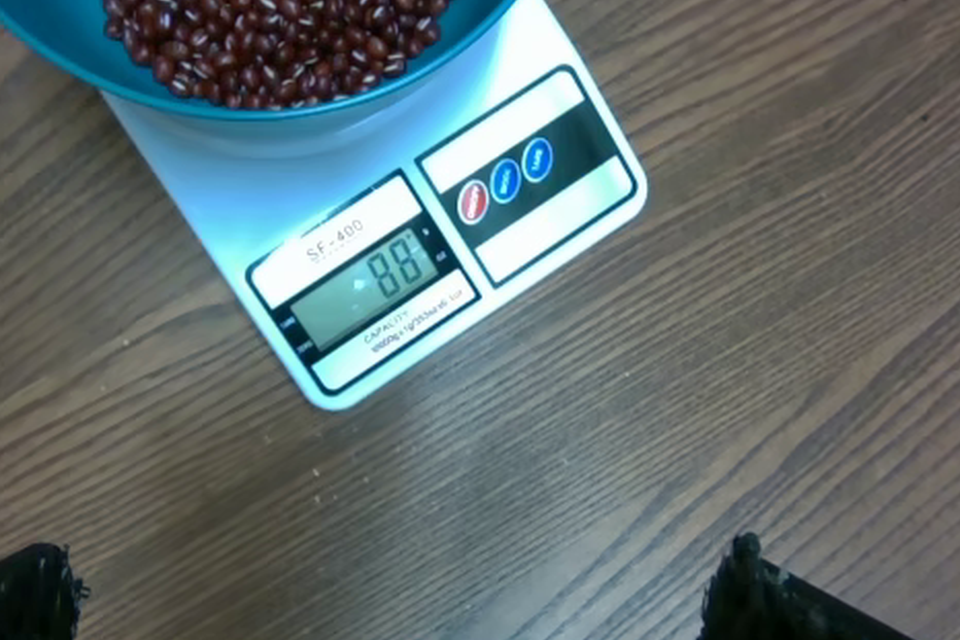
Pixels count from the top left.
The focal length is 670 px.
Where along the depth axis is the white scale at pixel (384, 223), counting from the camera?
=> Around 242 millimeters
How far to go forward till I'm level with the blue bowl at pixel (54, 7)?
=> Around 146 millimeters
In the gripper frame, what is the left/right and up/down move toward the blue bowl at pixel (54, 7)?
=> 101 millimeters left, then 76 millimeters up
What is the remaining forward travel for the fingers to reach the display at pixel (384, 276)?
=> Around 161 millimeters
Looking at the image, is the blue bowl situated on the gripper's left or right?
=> Left
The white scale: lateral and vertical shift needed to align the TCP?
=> 6 millimeters left, then 6 millimeters up
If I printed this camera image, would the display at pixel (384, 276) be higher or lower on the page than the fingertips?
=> Higher
